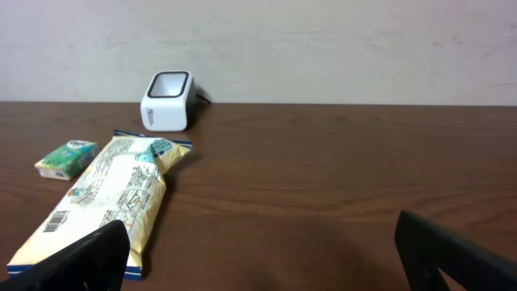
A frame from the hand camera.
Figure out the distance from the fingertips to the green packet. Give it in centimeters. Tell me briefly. 39.8 cm from the fingertips.
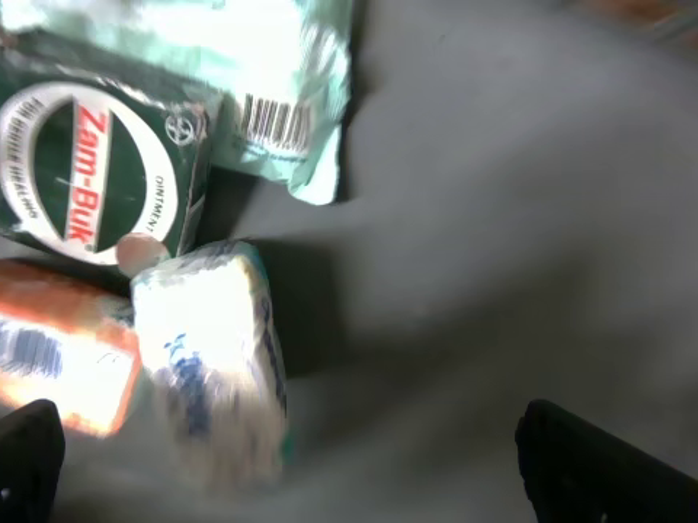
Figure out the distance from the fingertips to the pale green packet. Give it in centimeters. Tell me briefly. 10.2 cm from the fingertips.
